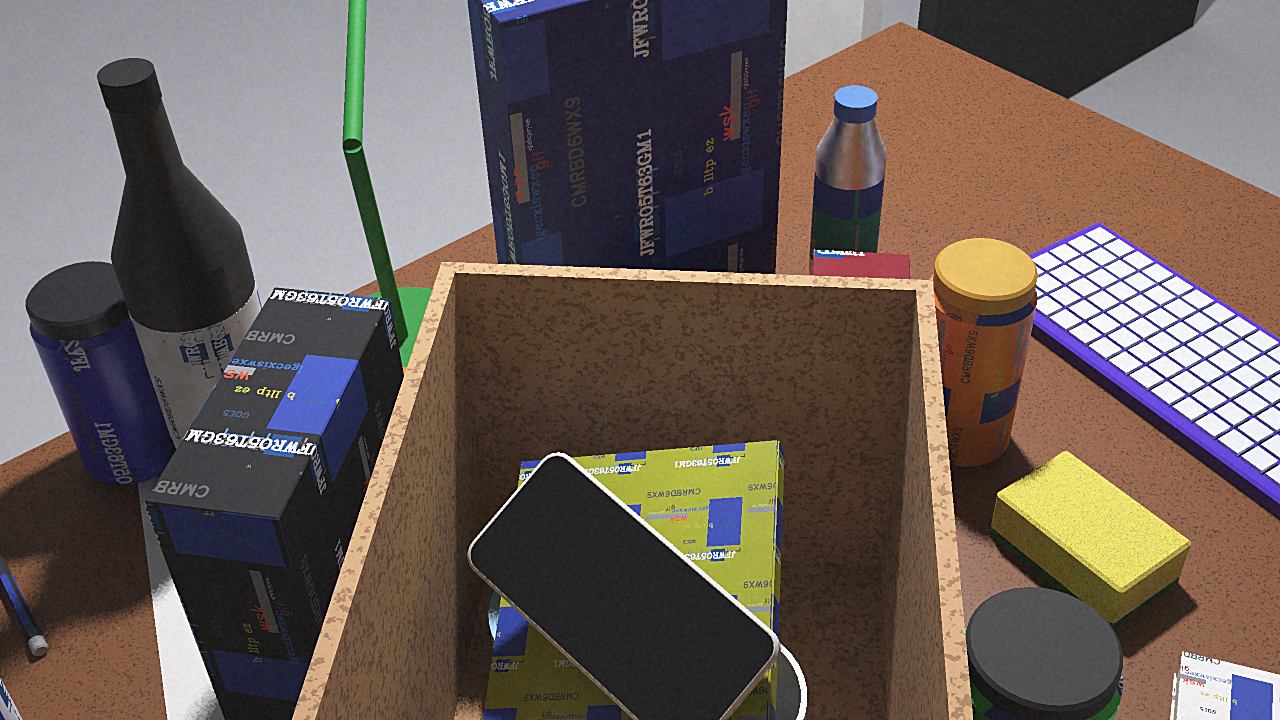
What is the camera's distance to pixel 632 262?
101.5 centimetres

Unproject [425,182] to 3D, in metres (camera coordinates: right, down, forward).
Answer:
(-0.363, -0.300, 2.422)

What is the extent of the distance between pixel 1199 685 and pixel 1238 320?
0.34m

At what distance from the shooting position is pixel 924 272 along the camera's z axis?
3.628ft

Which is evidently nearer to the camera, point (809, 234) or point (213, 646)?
point (213, 646)

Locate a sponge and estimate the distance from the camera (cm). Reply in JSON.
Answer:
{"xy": [1089, 538], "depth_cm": 84.9}

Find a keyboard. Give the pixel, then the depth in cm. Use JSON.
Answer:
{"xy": [1166, 353], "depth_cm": 100.6}

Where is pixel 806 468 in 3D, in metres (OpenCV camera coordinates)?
(0.097, 0.063, 0.833)

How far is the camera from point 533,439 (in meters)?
0.84

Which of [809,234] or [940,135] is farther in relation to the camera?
[940,135]

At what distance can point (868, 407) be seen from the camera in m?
0.80

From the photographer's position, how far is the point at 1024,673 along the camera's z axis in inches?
26.58

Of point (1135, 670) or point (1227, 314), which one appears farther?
point (1227, 314)

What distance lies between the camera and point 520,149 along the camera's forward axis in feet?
2.99

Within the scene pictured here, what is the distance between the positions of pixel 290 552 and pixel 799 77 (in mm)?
817

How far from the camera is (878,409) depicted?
0.80 meters

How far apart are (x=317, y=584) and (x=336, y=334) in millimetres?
129

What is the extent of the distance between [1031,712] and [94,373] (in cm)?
58.5

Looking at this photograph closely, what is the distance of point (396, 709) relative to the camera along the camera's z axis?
677mm
